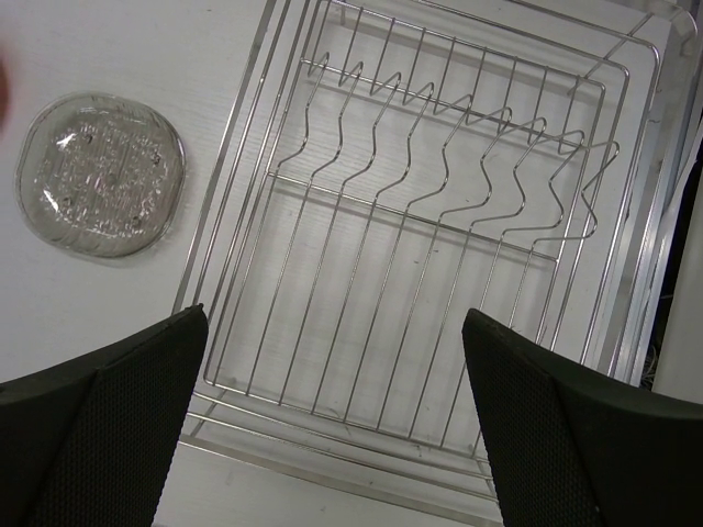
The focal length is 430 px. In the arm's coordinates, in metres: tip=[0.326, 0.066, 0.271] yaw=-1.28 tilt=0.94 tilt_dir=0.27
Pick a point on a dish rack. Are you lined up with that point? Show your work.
Dish rack: pixel (437, 159)
Spot straight below the gripper: (338, 301)
Gap right in the image: about 0.094 m
Gap up in the image: about 0.136 m
Image right, in the arm's axes = (cos(yaw), sin(yaw)) = (cos(-1.28), sin(-1.28)) = (0.287, -0.958)
Image up, in the arm's axes = (-sin(yaw), cos(yaw)) = (0.958, 0.287)
Move = gap right * image right + gap up * image up = 0.094 * (0.287, -0.958) + 0.136 * (0.958, 0.287) = (0.157, -0.051) m
Goal = tip + move = (0.326, 0.066) + (0.157, -0.051) = (0.483, 0.015) m
Length of the move = sqrt(0.157^2 + (-0.051)^2) = 0.165 m
Lined up (within 0.02 m)? 0.165 >= 0.02, so no
